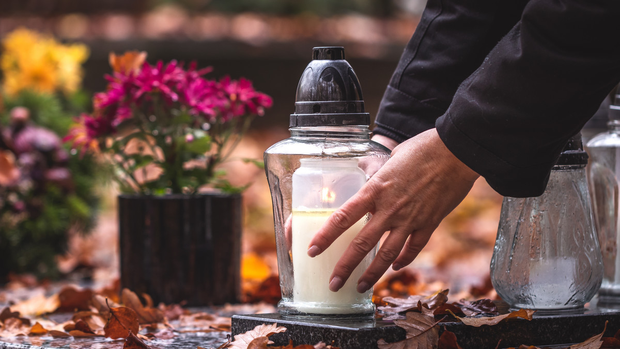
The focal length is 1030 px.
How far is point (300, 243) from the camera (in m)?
0.882
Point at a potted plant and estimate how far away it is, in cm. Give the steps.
Pixel: (173, 175)
Opposite edges: (142, 52), (192, 303)
Apparent span = √((192 − 142)² + (303 − 52)²) = 256 px
Actual span ≈ 30.9 cm
Distance = focal length × actual span ÷ apparent span = 1030 × 30.9 ÷ 256 = 124.3 cm
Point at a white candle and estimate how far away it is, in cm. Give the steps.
Pixel: (323, 267)
Opposite edges: (307, 209), (336, 313)
Apparent span = √((336 − 307)² + (313 − 209)²) = 108 px
Actual span ≈ 9.3 cm
Distance = focal length × actual span ÷ apparent span = 1030 × 9.3 ÷ 108 = 88.7 cm
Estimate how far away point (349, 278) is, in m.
0.872
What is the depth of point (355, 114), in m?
0.889
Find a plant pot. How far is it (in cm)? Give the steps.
Pixel: (182, 247)
Opposite edges: (120, 230), (239, 262)
Apparent span = √((239 − 120)² + (262 − 230)²) = 123 px
Actual span ≈ 14.8 cm
Distance = focal length × actual span ÷ apparent span = 1030 × 14.8 ÷ 123 = 123.9 cm
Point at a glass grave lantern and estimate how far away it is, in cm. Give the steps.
Pixel: (322, 187)
Opposite edges: (314, 317), (329, 47)
Apparent span = √((329 − 314)² + (317 − 47)²) = 270 px
Actual span ≈ 23.4 cm
Distance = focal length × actual span ÷ apparent span = 1030 × 23.4 ÷ 270 = 89.3 cm
